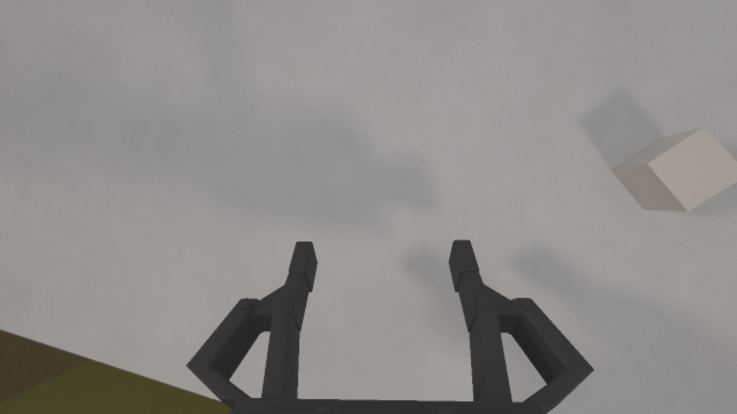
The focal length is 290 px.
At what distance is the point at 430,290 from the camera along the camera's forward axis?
0.608ft

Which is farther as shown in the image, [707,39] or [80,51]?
[80,51]

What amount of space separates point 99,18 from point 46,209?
16.1cm

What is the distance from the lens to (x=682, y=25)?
0.16 m

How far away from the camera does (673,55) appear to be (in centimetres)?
15.8

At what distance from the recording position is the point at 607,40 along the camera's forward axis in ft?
0.54

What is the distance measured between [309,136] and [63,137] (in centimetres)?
21.2

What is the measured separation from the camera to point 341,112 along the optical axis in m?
0.19

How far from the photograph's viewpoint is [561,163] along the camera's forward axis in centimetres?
17.0

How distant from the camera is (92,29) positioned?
0.23 m

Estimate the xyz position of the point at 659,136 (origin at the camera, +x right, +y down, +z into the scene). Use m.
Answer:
(0.158, -0.039, 0.160)

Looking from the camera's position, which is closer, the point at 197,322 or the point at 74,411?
the point at 197,322

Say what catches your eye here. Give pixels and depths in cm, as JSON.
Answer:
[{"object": "block", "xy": [677, 171], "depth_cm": 13.5}]

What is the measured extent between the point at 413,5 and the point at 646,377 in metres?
0.26

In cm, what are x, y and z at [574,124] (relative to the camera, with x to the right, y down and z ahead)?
(11.7, -4.7, 16.8)

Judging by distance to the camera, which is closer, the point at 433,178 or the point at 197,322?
the point at 433,178

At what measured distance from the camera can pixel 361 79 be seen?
191 millimetres

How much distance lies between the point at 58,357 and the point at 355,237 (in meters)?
2.12
